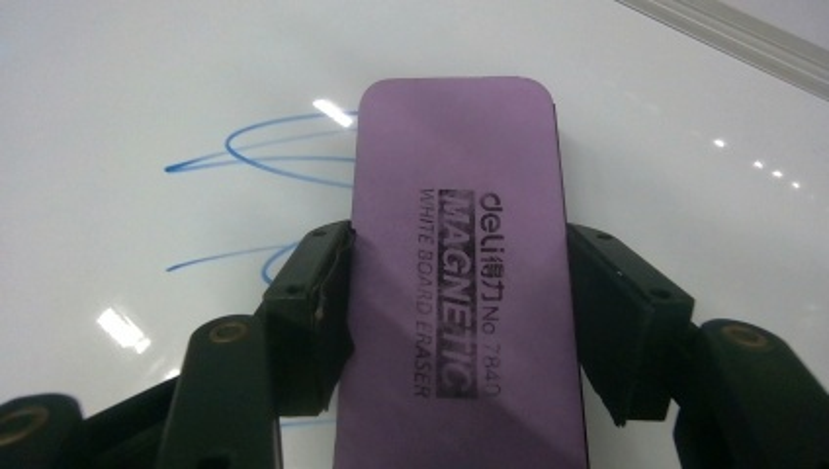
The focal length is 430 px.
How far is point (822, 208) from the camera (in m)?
0.127
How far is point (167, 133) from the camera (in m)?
0.143
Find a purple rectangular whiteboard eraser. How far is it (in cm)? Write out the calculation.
Position in the image: (462, 385)
Endpoints: (352, 273), (567, 273)
Span in the image = 567 − 352 = 215 px
True span ≈ 4.3 cm
Distance = focal length × true span / span in the image = 430 × 4.3 / 215 = 8.6 cm
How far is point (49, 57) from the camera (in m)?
0.155
